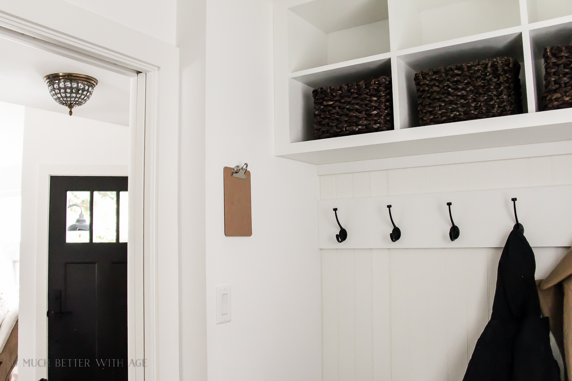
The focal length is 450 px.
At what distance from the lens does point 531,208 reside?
1365 millimetres

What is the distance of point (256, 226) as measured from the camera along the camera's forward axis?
138 cm

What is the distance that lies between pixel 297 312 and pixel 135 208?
0.67 metres

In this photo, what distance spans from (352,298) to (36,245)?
1.07m

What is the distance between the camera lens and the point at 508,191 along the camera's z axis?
141 centimetres

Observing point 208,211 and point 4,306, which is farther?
point 208,211

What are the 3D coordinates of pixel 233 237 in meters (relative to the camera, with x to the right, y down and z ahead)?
(-0.15, 0.13, 1.28)

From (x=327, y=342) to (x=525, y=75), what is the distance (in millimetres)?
1119

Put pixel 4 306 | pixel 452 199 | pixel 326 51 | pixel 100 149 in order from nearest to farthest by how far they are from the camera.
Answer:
pixel 4 306 → pixel 100 149 → pixel 452 199 → pixel 326 51

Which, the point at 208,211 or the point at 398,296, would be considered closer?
the point at 208,211

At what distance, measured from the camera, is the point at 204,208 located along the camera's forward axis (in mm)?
1190

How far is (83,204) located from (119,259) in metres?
0.18

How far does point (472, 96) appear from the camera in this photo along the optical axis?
122 centimetres

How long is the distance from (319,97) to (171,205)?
59 centimetres

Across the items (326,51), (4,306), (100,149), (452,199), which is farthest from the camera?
(326,51)

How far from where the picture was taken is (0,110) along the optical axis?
3.14ft

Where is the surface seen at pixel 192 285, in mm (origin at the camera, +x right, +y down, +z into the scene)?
(-249, 253, 1193)

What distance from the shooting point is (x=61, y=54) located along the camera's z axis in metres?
1.05

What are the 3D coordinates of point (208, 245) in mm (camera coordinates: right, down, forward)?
(-206, 147, 1188)

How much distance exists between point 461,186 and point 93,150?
3.71ft

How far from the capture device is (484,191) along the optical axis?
1.44 m

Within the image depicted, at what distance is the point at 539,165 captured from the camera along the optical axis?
1.38 meters

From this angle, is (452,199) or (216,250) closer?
(216,250)
